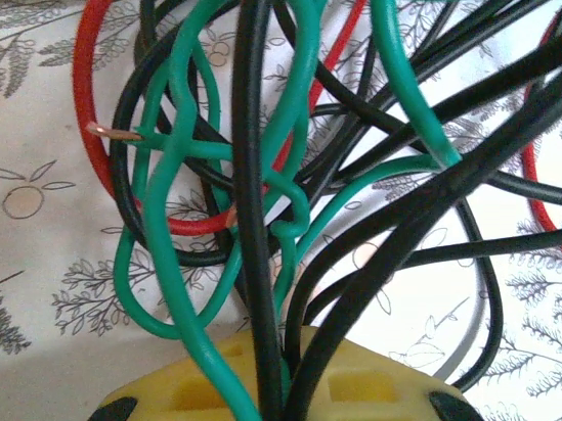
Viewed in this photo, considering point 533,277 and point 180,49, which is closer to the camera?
point 180,49

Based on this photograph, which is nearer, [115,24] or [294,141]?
[294,141]

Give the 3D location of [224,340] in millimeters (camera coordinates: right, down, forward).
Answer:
(-12, 28, 84)

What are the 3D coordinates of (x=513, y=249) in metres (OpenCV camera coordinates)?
(0.051, 0.009, 0.087)

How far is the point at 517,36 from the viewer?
15.0 centimetres

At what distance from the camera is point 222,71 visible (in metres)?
0.113

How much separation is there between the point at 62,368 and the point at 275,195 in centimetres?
6.0

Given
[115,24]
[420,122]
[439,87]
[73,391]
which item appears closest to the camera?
[420,122]

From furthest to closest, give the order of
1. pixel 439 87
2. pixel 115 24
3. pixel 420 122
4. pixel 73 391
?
pixel 439 87
pixel 115 24
pixel 73 391
pixel 420 122

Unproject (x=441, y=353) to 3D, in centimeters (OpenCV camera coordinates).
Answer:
(4.4, 3.9, 10.9)

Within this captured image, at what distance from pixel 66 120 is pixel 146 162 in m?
0.027

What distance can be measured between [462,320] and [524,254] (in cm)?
3.2

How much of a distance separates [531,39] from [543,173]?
0.055 metres

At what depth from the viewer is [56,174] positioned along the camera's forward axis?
0.094 metres

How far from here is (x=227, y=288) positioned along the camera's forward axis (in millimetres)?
94

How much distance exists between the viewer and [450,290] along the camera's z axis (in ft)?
0.376

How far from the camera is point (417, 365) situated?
0.349 ft

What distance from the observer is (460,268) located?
11.7 centimetres

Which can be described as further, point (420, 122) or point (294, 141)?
point (294, 141)

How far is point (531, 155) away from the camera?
5.31 inches

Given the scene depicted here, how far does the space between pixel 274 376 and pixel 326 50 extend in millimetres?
102

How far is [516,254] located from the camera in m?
0.124

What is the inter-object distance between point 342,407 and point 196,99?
80 mm
